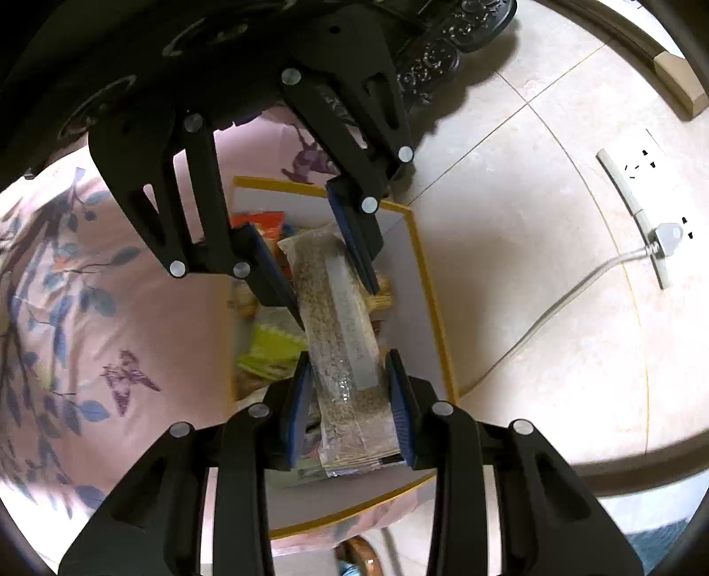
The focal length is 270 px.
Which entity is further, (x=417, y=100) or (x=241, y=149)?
(x=241, y=149)

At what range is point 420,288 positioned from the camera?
0.329m

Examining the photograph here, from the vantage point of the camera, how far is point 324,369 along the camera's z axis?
0.385 feet

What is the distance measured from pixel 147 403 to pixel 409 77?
2.018 feet

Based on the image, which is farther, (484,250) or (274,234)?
(484,250)

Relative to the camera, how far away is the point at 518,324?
30.4 centimetres

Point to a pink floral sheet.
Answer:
(89, 310)

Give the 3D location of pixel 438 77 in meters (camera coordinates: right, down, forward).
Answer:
(0.134, -0.326, 0.311)

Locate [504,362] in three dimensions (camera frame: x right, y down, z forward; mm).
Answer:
(206, 98, 319)

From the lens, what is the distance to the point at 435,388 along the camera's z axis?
11.64 inches

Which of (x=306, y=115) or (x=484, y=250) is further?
(x=484, y=250)

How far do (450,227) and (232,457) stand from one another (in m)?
0.430

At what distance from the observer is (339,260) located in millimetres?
139

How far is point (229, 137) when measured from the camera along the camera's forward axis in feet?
1.283

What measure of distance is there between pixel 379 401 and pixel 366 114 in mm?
115

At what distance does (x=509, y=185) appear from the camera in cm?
31.3

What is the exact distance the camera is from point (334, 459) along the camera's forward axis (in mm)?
108

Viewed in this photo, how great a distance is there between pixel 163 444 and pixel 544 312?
1.186 ft
